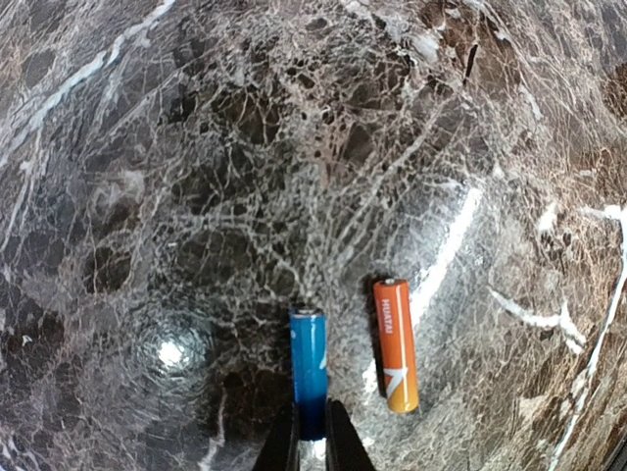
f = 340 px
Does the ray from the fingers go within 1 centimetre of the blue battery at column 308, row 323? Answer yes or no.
no
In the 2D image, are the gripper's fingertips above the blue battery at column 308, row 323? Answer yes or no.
no
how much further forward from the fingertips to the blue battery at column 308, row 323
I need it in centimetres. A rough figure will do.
1
